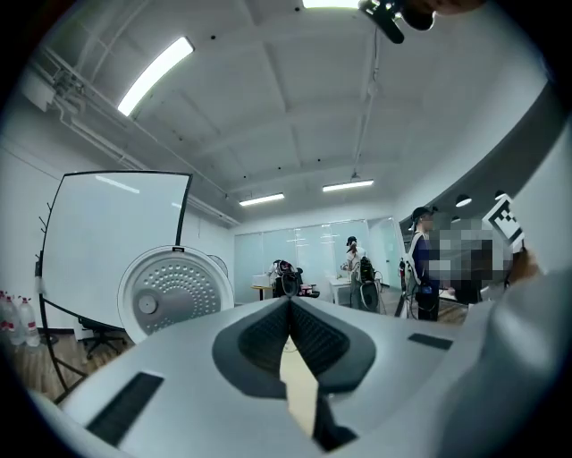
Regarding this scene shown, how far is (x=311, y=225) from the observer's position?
4119 millimetres

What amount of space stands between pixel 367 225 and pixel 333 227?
1062mm

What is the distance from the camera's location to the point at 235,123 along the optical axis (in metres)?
2.129

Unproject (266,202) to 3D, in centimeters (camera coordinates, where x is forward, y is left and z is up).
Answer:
(468.4, 70.7, 101.1)

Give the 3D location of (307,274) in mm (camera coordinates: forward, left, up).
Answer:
(3757, -586, -1248)

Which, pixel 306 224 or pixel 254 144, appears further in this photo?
pixel 306 224

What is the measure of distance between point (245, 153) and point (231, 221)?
87.00 inches

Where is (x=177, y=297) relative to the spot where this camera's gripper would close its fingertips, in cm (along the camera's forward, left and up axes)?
(12.5, 25.3, -9.6)

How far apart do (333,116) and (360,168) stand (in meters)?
1.717

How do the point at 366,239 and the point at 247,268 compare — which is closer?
the point at 366,239

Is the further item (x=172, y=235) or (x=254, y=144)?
(x=254, y=144)

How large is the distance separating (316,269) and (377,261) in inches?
86.17

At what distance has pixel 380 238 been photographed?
399.3 cm

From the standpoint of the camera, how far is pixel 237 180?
12.521ft

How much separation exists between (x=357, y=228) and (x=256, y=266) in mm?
3311

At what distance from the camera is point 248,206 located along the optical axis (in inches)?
189.96

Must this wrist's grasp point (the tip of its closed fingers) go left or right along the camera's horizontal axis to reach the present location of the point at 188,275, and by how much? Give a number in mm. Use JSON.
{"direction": "left", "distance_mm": 239}

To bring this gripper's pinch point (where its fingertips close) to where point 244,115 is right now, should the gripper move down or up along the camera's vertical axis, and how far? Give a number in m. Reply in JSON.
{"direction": "up", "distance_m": 2.204}

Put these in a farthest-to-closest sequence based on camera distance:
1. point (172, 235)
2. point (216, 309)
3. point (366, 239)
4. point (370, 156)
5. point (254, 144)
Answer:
point (366, 239), point (370, 156), point (254, 144), point (172, 235), point (216, 309)

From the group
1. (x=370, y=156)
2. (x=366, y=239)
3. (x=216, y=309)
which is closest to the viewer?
(x=216, y=309)

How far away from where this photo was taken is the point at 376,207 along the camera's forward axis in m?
3.793

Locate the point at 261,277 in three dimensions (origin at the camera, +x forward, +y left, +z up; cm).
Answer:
(297.6, 58.2, -107.8)

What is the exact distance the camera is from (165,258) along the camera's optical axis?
243mm

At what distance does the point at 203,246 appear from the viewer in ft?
11.143

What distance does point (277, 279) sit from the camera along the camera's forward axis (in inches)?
106.61

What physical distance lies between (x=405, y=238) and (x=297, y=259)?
207.73 inches

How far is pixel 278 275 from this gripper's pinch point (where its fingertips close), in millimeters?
2725
